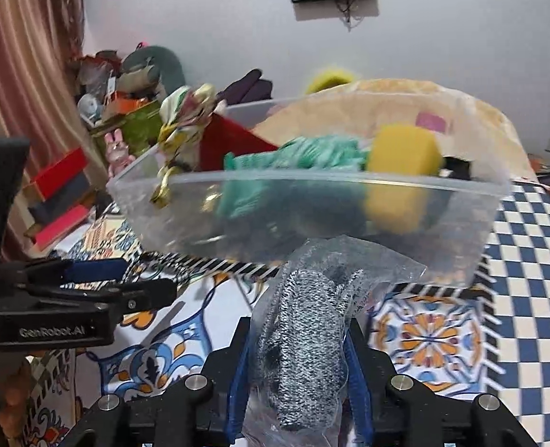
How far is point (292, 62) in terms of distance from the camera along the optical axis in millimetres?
1426

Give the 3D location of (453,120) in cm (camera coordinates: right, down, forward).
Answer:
(15.5, -9.6, 21.5)

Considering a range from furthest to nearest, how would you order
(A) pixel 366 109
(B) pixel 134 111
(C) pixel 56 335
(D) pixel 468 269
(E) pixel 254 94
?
1. (B) pixel 134 111
2. (E) pixel 254 94
3. (A) pixel 366 109
4. (D) pixel 468 269
5. (C) pixel 56 335

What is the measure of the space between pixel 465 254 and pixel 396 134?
80mm

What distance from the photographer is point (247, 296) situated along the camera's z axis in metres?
0.183

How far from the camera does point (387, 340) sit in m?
0.136

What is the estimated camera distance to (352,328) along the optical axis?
0.100 meters

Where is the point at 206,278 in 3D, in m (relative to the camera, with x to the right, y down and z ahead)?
(-0.049, 0.039, 0.206)

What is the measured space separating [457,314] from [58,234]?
100.9cm

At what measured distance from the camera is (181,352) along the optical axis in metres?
0.159

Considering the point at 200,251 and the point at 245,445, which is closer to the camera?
the point at 245,445

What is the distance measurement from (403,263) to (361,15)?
1.511 metres

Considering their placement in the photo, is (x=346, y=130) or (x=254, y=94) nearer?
(x=346, y=130)

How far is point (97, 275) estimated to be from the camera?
0.210 meters

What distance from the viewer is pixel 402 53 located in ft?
3.925

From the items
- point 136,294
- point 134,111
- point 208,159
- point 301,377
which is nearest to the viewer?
point 301,377

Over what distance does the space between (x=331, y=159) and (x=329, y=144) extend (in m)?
0.019

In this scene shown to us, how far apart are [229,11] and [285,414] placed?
1781 mm

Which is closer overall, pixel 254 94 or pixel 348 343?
pixel 348 343

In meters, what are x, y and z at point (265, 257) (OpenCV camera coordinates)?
(-0.007, 0.023, 0.196)

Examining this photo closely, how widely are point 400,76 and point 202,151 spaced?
1453 millimetres

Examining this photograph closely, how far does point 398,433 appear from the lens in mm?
55

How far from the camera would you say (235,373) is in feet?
0.259
